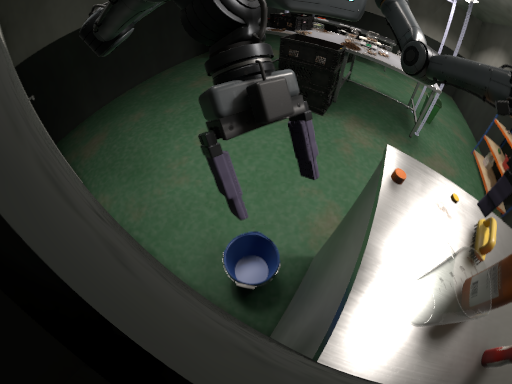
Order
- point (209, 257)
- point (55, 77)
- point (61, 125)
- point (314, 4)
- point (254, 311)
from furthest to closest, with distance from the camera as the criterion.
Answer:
point (61, 125) > point (55, 77) > point (209, 257) > point (254, 311) > point (314, 4)

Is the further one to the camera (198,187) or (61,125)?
(61,125)

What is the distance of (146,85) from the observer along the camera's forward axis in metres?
2.823

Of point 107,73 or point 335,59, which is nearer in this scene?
point 335,59

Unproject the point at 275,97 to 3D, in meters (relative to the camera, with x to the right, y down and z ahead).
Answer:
(0.016, -0.079, 0.163)

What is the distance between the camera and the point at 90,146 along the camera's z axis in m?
1.922

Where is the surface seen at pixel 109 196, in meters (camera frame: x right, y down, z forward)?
(-1.268, 0.039, 1.510)

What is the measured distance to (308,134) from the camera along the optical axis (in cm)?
22.9

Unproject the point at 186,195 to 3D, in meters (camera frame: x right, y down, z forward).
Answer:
(-0.530, 0.027, 1.539)

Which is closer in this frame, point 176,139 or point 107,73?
point 176,139

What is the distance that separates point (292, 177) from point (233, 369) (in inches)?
66.09

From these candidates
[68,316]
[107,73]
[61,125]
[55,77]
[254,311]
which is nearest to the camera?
[68,316]

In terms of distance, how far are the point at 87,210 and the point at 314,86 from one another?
93.84 inches

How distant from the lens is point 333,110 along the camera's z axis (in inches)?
92.50

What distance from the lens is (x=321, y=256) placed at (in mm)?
948

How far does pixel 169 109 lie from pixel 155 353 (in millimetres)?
2718

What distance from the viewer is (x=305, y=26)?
231.6 cm

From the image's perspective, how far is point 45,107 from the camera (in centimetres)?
161.9

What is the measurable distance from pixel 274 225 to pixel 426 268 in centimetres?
110.9

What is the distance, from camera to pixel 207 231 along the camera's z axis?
1.368m

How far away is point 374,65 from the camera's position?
4.005 meters

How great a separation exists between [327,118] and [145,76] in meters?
3.070

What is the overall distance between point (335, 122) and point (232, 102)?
2332mm
